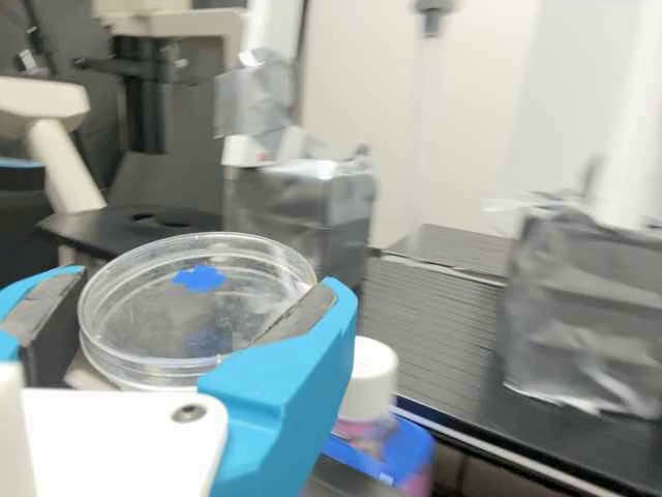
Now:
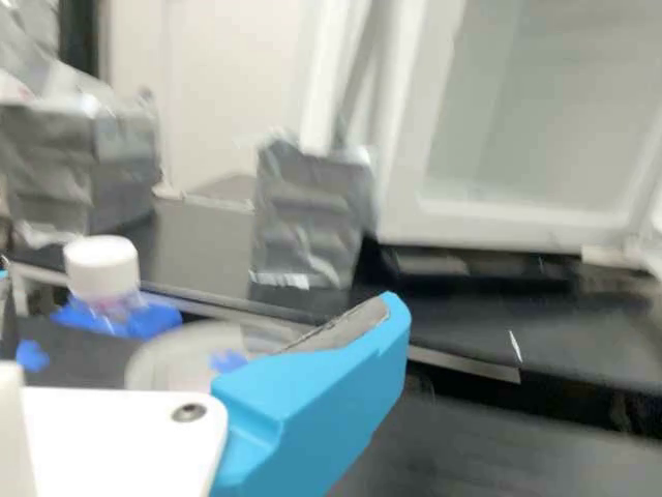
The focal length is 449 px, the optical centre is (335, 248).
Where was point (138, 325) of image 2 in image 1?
[389, 457]
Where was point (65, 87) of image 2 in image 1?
[296, 149]
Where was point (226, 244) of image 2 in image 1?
[453, 327]
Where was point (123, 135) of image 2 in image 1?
[351, 198]
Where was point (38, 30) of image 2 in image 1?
[279, 93]
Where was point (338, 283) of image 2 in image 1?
[639, 412]
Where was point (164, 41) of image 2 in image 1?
[353, 92]
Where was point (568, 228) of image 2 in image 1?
out of view
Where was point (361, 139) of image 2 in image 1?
[661, 203]
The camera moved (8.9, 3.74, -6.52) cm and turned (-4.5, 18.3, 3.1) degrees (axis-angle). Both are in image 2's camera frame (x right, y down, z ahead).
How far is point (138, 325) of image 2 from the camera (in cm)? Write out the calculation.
Match in image 1: (389, 457)
Lens distortion: small
With the camera's turn undone = (389, 457) rotated by (4.5, -18.3, -3.1) degrees = (255, 418)
Disparity in x = 255 - 138 = 117 px
Pixels from centre = 255 - 335 = -80 px
Depth = (focal length * move right - pixels from centre * move ahead) / disparity = (449 * 8.9 - (-80) * (-6.52)) / 117 = (3996.1 - 521.6) / 117 = 3474.5 / 117 = 29.7 cm
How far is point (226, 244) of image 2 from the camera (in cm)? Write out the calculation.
Match in image 1: (453, 327)
Lens distortion: small
With the camera's turn undone = (453, 327) rotated by (4.5, -18.3, -3.1) degrees = (309, 286)
Disparity in x = 309 - 226 = 83 px
Pixels from centre = 309 - 335 = -26 px
Depth = (focal length * move right - pixels from centre * move ahead) / disparity = (449 * 8.9 - (-26) * (-6.52)) / 83 = (3996.1 - 169.52) / 83 = 3826.58 / 83 = 46.1 cm
